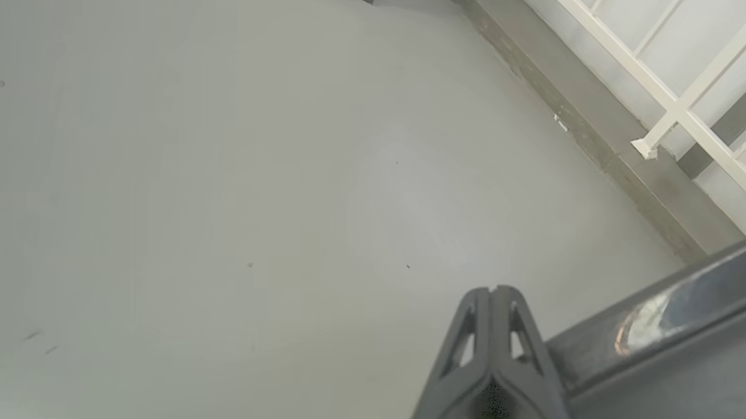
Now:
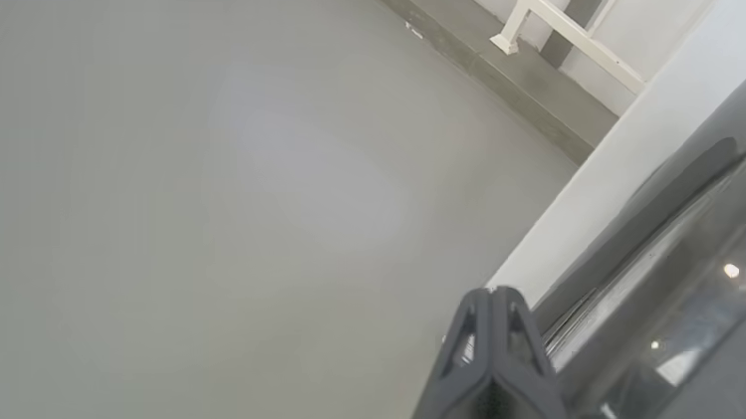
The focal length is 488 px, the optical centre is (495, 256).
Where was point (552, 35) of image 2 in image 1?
[693, 148]
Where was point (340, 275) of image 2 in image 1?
[438, 338]
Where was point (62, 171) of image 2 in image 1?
[231, 187]
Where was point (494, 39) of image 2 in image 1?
[635, 143]
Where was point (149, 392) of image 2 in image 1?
[241, 407]
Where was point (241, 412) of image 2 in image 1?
out of view
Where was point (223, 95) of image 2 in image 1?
[379, 149]
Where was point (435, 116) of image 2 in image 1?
[562, 205]
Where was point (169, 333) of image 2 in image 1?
[274, 355]
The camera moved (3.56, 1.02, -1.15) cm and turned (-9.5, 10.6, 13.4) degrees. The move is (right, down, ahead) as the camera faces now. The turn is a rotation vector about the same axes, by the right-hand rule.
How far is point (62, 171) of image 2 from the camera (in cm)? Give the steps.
In image 1: (231, 187)
Lens distortion: too large to triangulate
Depth ≈ 69.5 cm
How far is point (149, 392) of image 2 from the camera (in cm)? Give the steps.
In image 1: (241, 407)
Lens distortion: too large to triangulate
Depth ≈ 59.2 cm
